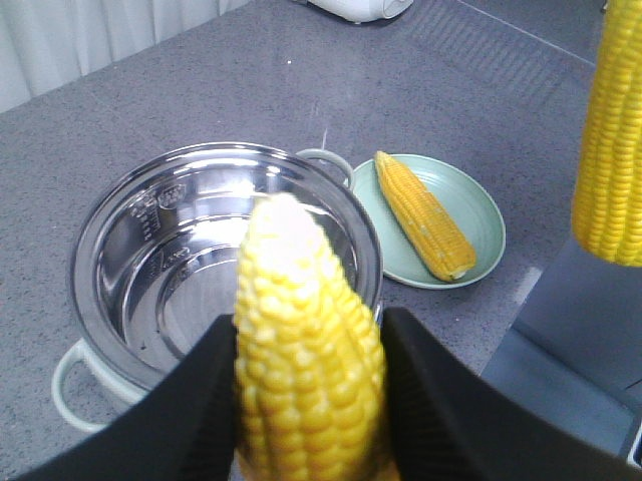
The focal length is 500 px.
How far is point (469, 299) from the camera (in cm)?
53.5
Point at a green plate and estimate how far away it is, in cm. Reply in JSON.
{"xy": [466, 200], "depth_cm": 59.9}
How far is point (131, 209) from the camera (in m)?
0.407
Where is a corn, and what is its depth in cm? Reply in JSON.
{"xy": [442, 246], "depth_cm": 53.4}
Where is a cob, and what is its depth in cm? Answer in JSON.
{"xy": [607, 197], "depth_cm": 26.0}
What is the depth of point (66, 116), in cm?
64.3
